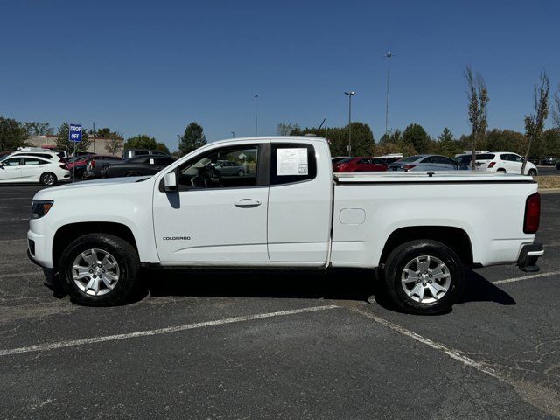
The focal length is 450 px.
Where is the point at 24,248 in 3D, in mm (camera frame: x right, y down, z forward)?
(-4426, 673, 7773)

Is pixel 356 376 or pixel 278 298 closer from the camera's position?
pixel 356 376

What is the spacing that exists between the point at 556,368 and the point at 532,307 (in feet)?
5.34

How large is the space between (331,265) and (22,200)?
1394cm

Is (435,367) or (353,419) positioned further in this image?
(435,367)

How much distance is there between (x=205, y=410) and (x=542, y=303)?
4.21 m

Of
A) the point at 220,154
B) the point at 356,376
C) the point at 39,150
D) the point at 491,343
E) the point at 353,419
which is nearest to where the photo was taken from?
the point at 353,419

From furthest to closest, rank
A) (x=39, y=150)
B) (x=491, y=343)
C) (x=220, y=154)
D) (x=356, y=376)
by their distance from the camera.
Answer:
(x=39, y=150) > (x=220, y=154) > (x=491, y=343) > (x=356, y=376)

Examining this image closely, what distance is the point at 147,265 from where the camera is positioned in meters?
4.85

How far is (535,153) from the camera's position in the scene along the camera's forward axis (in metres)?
78.6

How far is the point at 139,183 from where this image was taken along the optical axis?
15.8 feet

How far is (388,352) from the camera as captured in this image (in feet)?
12.6

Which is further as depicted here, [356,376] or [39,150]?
[39,150]

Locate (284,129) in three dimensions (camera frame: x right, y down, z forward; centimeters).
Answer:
(70, -1161, 6519)

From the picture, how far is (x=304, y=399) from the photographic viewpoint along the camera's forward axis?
10.1 ft

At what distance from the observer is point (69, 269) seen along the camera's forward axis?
15.8 feet

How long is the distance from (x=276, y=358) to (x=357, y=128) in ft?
219

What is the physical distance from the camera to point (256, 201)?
15.3ft

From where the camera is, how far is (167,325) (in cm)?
439

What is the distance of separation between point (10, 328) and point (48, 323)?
1.05ft

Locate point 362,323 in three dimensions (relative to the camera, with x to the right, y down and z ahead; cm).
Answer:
(83, 114, 451)

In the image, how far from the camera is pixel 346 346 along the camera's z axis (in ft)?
12.9

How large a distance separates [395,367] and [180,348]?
1.80 metres
